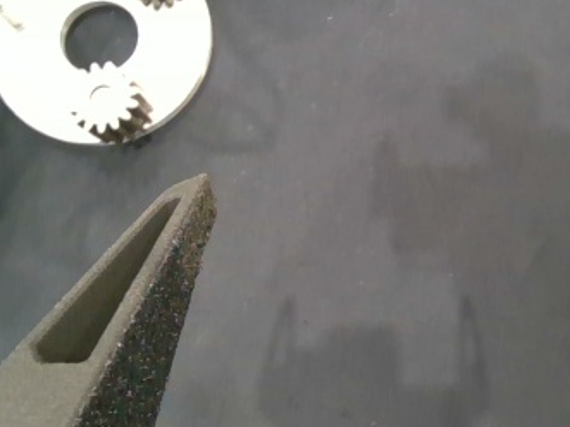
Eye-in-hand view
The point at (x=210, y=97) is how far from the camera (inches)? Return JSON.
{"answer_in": 14.4}
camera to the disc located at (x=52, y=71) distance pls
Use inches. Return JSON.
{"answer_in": 14.7}
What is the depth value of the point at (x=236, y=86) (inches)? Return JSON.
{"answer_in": 14.4}
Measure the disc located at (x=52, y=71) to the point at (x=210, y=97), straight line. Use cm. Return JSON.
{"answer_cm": 9.7}
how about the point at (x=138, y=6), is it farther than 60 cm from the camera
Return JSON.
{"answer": false}
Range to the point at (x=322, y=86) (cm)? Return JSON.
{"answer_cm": 35.7}
